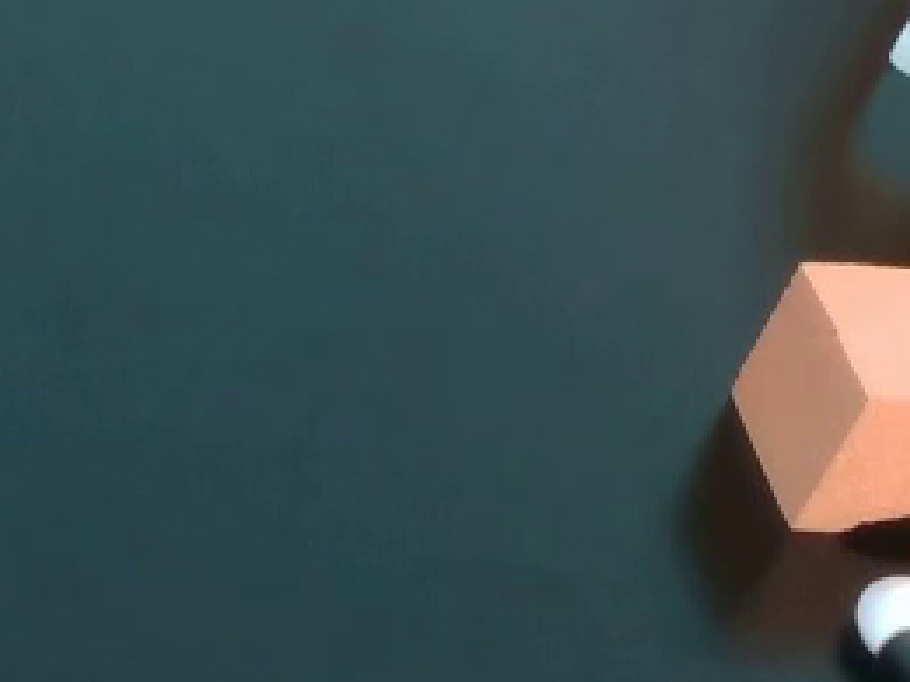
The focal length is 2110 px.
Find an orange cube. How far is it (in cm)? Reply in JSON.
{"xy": [890, 396], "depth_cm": 37.5}
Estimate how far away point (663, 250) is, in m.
0.452
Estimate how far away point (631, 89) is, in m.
0.497
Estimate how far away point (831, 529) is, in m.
0.398
